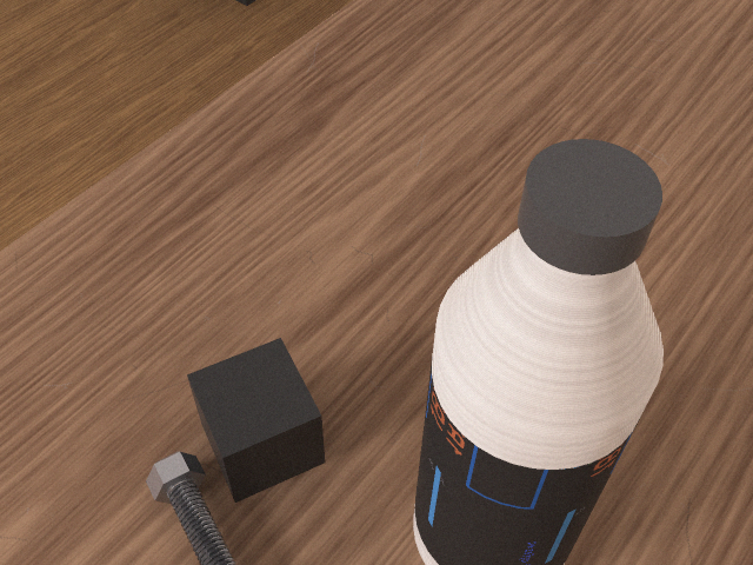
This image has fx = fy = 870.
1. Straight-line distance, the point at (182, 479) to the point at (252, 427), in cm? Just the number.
4
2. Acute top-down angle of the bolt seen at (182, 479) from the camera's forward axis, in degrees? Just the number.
32
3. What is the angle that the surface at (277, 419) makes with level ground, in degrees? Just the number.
0
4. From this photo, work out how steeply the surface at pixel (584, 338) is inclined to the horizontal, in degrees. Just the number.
65
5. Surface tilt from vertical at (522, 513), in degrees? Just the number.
0
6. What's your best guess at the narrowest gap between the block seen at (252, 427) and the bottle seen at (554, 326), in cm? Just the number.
4
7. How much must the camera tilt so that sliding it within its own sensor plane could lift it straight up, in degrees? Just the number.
52
